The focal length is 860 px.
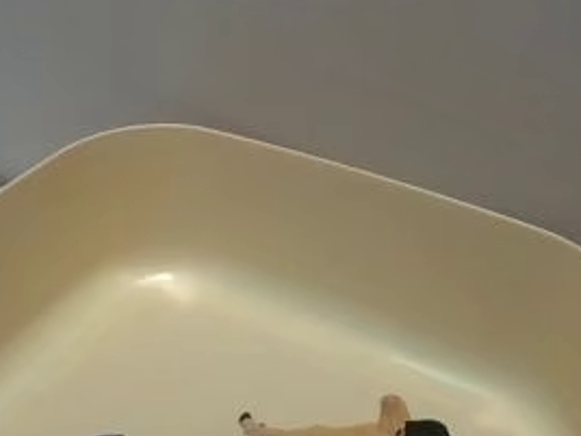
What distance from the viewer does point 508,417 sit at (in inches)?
13.62

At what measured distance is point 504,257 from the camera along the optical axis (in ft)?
1.084

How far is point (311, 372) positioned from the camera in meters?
0.370

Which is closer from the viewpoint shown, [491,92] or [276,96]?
[491,92]

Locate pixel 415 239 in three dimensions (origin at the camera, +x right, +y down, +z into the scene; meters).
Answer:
(0.050, 0.009, 0.348)

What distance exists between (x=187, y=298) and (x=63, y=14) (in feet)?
0.468

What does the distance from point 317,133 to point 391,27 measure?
0.061 m

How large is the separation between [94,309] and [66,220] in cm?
4.7

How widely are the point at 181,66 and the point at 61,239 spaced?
0.306ft

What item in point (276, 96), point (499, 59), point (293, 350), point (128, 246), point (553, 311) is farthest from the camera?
point (128, 246)

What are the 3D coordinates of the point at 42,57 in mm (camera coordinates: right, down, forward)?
(-121, -78, 417)

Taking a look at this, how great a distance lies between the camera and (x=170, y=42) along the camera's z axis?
0.369m

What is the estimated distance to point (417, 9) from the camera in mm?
301

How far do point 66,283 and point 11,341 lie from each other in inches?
1.50

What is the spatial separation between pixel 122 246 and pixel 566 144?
209 millimetres

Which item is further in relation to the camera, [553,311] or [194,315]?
[194,315]

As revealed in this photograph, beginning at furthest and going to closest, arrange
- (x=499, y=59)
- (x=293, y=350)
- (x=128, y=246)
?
(x=128, y=246) → (x=293, y=350) → (x=499, y=59)

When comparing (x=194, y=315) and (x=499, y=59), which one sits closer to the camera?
(x=499, y=59)

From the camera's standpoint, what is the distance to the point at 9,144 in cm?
46.9

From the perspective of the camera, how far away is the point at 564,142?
30.0 centimetres

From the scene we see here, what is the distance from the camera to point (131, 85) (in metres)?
0.395

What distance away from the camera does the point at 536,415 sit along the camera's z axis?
341 millimetres

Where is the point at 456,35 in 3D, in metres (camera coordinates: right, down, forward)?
(0.056, -0.062, 0.300)
